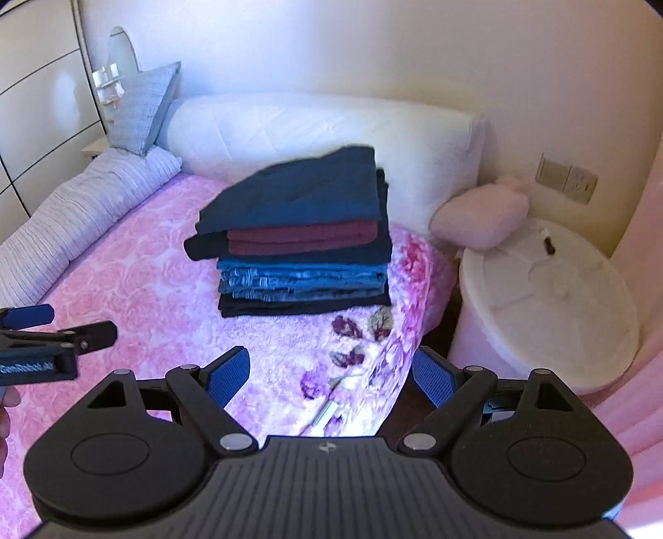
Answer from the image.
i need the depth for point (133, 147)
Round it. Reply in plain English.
About 95 centimeters.

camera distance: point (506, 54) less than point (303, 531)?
no

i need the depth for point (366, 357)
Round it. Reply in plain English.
It's roughly 51 centimeters from the lens.

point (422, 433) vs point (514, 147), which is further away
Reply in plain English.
It would be point (514, 147).

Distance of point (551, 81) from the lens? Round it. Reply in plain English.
Roughly 46 centimeters from the viewpoint.

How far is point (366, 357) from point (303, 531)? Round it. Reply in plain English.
Somewhere around 49 centimeters.

